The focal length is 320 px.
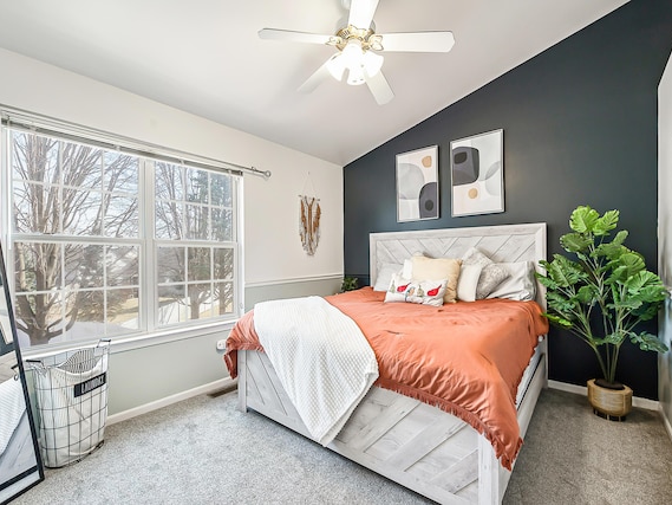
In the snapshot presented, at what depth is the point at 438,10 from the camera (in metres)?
2.31

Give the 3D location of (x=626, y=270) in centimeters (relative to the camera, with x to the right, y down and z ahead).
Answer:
(198, 12, 217)

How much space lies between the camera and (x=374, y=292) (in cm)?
352

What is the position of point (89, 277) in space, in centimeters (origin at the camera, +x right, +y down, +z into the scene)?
(-181, 18, 237)

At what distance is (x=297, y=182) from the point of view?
3.88 m

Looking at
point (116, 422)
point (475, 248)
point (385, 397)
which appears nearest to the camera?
point (385, 397)

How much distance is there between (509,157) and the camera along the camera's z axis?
3144 mm

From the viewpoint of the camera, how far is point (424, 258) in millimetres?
3252

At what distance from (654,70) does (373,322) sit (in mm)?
2946

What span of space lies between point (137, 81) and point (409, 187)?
9.24 ft

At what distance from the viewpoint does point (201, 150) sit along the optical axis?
2945 millimetres

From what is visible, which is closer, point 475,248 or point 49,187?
point 49,187

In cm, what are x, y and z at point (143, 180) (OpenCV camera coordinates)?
(-156, -58, 262)

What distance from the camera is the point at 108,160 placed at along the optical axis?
8.11ft

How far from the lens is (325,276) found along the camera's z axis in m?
4.26

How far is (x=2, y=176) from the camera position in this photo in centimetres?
199

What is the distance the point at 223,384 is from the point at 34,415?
52.5 inches

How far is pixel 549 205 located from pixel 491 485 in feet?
8.29

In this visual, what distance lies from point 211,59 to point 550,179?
3.04 metres

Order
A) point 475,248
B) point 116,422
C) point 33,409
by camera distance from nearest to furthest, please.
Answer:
1. point 33,409
2. point 116,422
3. point 475,248

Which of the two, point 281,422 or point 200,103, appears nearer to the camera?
point 281,422

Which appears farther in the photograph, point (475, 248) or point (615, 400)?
point (475, 248)

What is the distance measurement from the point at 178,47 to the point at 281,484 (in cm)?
278
